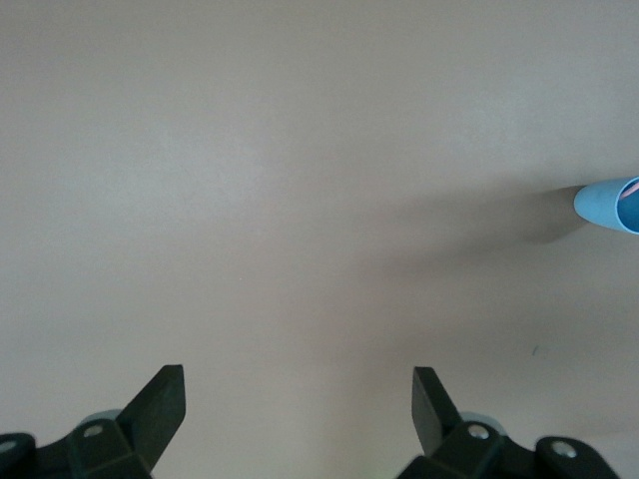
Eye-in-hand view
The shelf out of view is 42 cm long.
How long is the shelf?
42 cm

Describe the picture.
Two black gripper fingers reach in from the bottom over a plain pale surface, with a blue cup casting a shadow at the right edge.

What's the spatial distance between the spot at (172, 243) and the spot at (346, 439)? [millimeters] Don't use digits.
Four hundred forty millimetres

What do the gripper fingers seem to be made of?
Black plastic or metal

what's the gap in depth from the spot at (87, 428) to the spot at (147, 264)
[millimeters] Don't use digits.
Five hundred seven millimetres

Distance, the spot at (95, 245) to the cup at (608, 205)? [millimeters] Don't use digits.
Seven hundred fifty-seven millimetres

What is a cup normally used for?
A cup is normally used for holding drinks.

Ranking the cup at (608, 205) and the spot at (95, 245) by distance from the camera, which comes out farther?
The spot at (95, 245)

